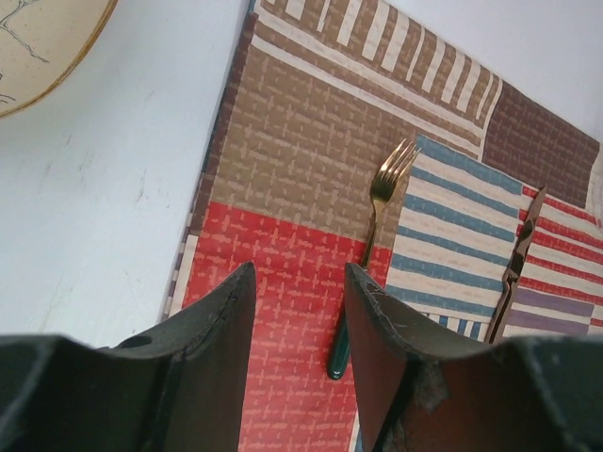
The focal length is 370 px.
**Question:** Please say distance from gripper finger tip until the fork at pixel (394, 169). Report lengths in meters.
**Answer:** The fork at pixel (394, 169) is 0.179 meters away.

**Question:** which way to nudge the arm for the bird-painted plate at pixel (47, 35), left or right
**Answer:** Looks like left.

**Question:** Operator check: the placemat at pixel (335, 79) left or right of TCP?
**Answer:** Right.

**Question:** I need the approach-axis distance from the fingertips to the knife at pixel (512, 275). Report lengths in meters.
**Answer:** 0.116 meters ahead.

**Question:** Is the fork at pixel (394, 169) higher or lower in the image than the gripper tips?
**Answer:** In the image, the fork at pixel (394, 169) appears higher than the gripper tips.

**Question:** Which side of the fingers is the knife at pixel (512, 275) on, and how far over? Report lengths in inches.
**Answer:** Roughly 8.4 inches right.

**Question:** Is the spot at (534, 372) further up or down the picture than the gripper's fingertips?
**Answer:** The spot at (534, 372) is further down in the picture.

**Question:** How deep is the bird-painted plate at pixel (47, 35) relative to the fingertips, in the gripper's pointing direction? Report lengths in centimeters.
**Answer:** About 11.2 centimeters, forward only.

